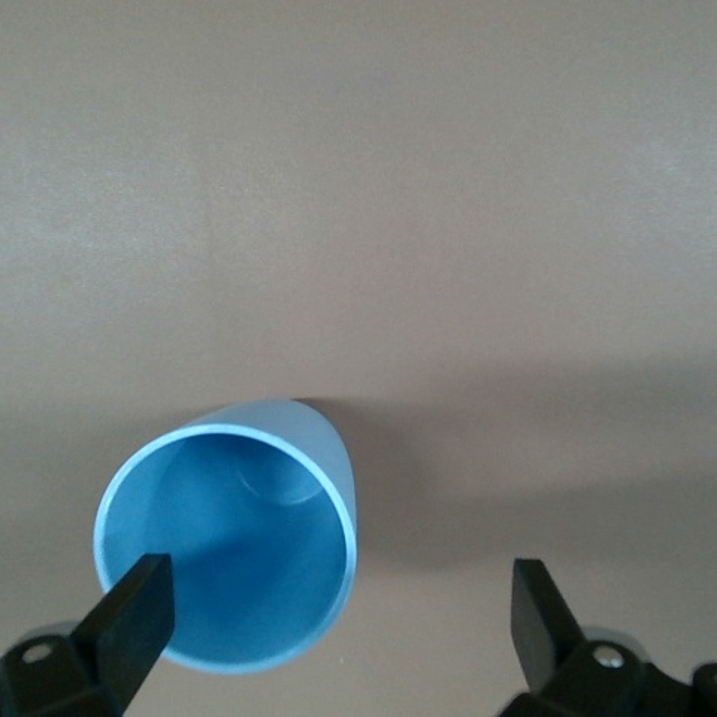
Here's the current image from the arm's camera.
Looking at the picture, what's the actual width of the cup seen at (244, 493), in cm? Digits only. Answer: 7.7
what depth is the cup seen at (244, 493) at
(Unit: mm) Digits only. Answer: 271
